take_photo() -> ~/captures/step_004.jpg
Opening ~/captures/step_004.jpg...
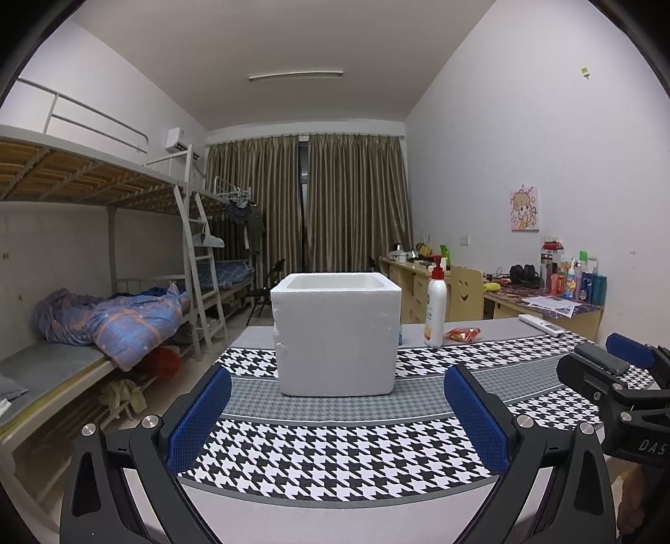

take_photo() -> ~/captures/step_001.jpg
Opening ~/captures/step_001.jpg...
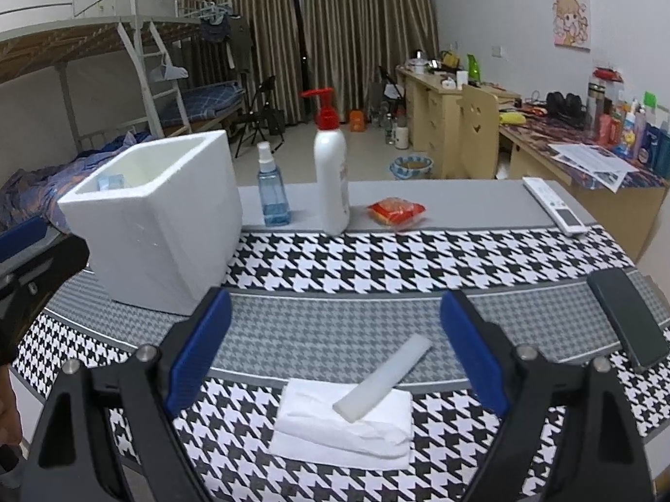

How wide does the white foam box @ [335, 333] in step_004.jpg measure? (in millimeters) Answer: 169 mm
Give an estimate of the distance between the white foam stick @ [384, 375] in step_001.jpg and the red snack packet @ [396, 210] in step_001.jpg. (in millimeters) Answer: 247 mm
